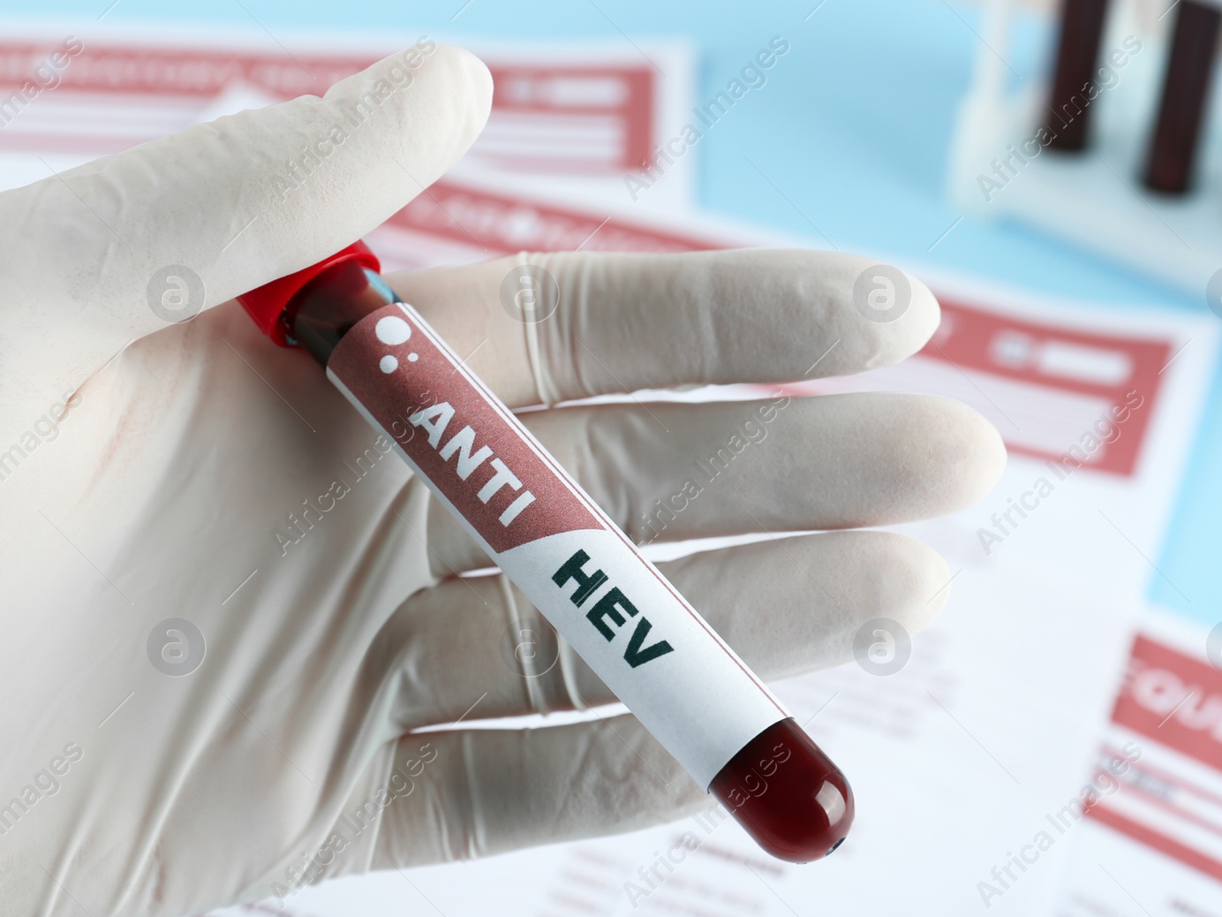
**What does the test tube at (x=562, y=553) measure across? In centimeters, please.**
1.3 cm

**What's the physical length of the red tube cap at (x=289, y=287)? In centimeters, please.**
1.7 cm

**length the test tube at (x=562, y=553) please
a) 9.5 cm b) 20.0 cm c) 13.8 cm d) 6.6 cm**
a) 9.5 cm

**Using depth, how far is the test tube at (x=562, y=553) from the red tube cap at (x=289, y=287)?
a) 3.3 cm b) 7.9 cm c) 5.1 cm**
c) 5.1 cm

